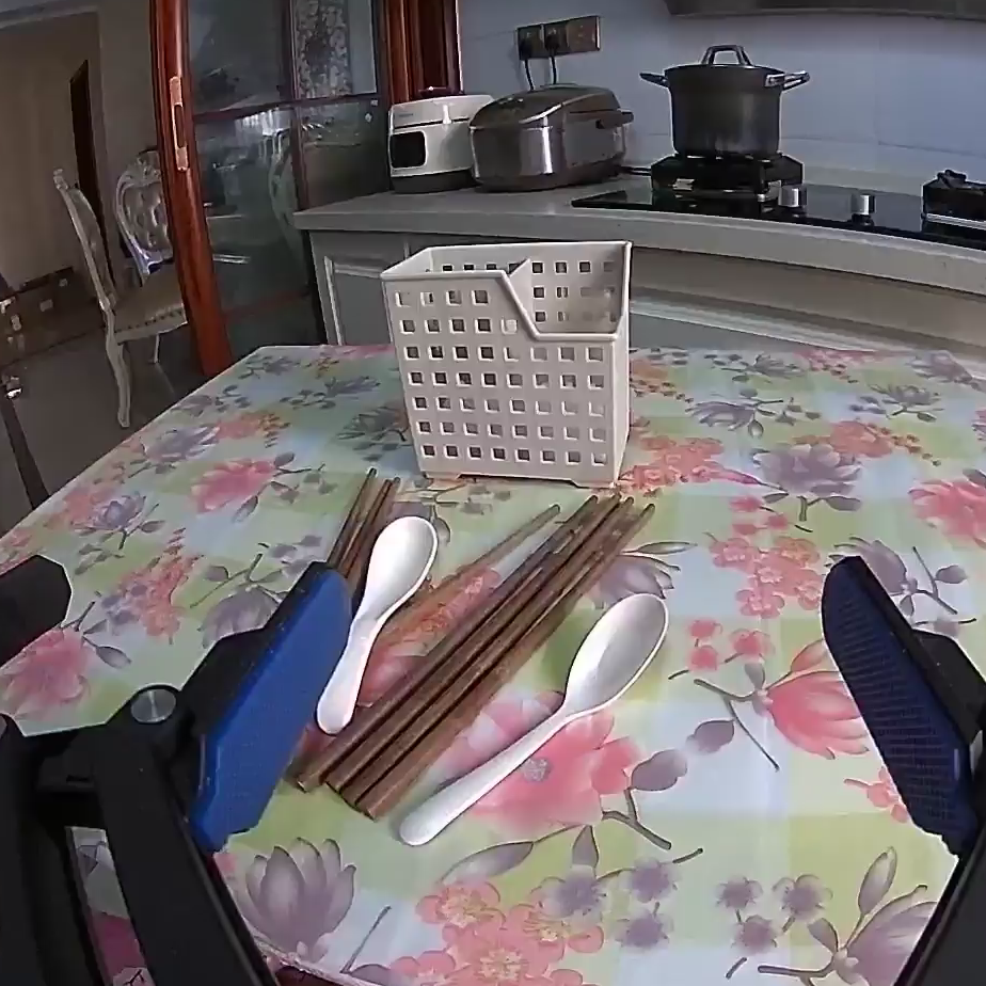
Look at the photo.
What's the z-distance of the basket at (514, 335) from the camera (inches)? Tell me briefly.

15.6 inches.

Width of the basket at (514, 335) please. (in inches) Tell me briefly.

Close to 5.8 inches.

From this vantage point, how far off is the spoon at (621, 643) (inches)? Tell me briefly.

That's 11.6 inches.

